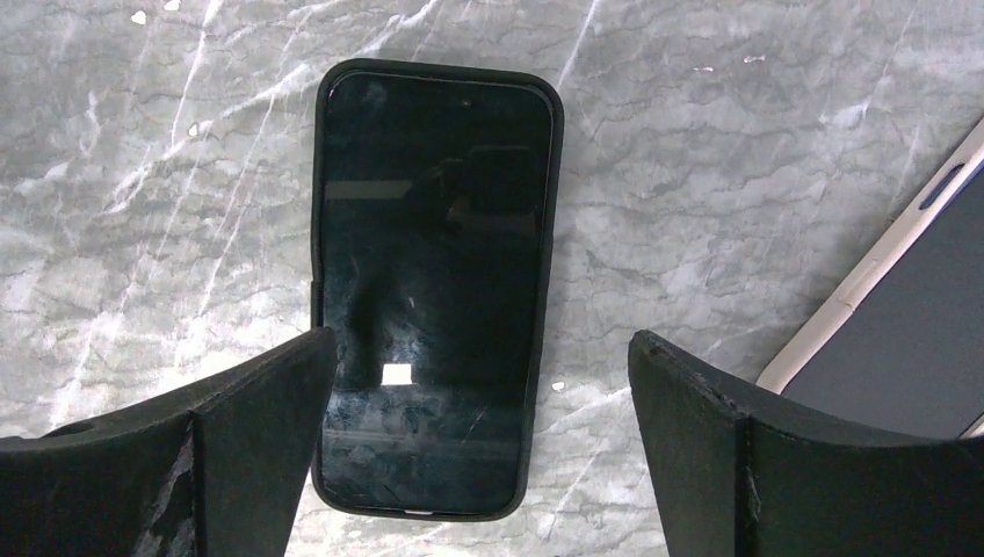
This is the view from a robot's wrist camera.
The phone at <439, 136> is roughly 7.4 centimeters across.
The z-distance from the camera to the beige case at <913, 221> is 16.7 centimeters.
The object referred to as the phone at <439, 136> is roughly 15.3 centimeters long.
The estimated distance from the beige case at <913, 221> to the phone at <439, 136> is 16.0 centimeters.
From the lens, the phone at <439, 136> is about 15.4 centimeters away.
